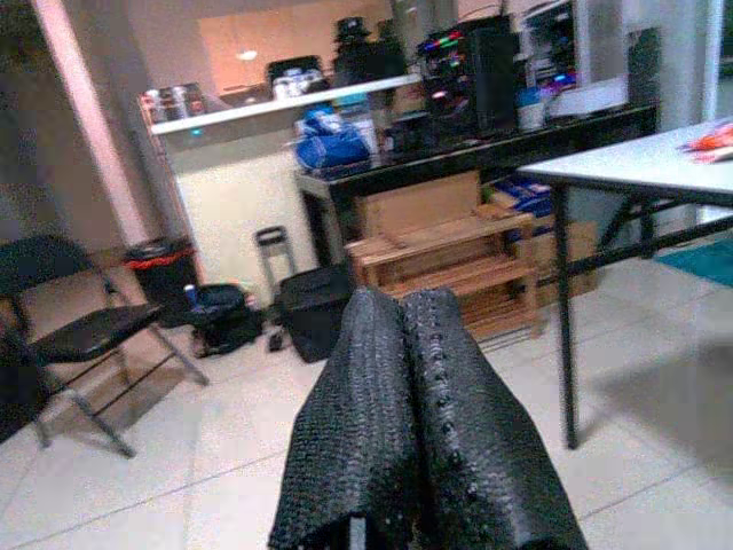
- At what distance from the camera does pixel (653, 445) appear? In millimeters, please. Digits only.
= 1103
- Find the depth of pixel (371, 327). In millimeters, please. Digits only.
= 80
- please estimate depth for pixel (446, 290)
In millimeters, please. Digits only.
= 98
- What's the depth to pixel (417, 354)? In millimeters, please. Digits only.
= 77
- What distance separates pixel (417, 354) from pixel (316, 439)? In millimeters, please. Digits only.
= 23
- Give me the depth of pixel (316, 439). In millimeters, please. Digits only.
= 63
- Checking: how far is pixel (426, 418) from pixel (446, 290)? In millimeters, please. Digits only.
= 38
